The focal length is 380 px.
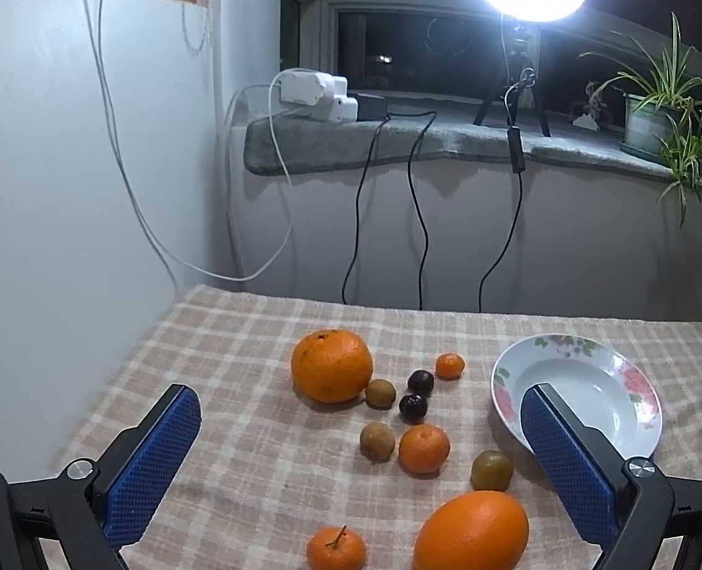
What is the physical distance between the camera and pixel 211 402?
13.03 inches

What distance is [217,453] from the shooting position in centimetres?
28.1

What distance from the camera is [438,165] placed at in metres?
0.54

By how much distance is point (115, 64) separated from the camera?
291 millimetres

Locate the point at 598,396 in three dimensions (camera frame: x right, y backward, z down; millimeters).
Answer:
(249, -317, 115)

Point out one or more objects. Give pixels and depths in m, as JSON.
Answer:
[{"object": "large orange", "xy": [331, 365], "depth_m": 0.318}, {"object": "checked cloth", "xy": [244, 485], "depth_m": 0.257}, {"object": "tiny tangerine", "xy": [450, 365], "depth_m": 0.358}]

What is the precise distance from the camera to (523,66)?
51.7cm

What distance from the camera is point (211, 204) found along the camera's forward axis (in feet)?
1.87

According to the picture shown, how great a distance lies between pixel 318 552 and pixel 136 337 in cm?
32.0

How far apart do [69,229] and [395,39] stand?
1198 millimetres

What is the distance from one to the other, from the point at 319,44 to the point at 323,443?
119.9cm

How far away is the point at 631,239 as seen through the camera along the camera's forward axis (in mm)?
545

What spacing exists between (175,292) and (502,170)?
1.656 feet

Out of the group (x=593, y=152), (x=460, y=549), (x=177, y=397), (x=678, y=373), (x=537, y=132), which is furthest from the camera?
(x=537, y=132)

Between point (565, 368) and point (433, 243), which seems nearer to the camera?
point (565, 368)

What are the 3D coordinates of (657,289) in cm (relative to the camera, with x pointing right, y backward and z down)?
(60.7, -58.3, 1.2)

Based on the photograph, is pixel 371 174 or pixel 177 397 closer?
pixel 177 397

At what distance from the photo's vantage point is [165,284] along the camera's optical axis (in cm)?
45.8
